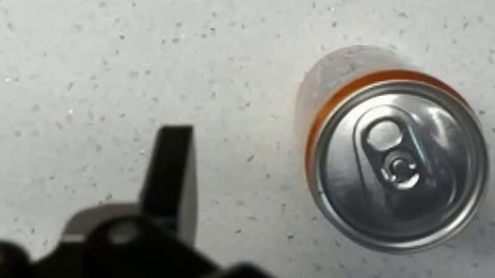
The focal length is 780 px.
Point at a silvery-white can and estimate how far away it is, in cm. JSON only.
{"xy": [386, 125], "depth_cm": 23.3}
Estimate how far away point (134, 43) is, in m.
0.33
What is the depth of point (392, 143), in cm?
23.3
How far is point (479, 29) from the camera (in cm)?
33.2
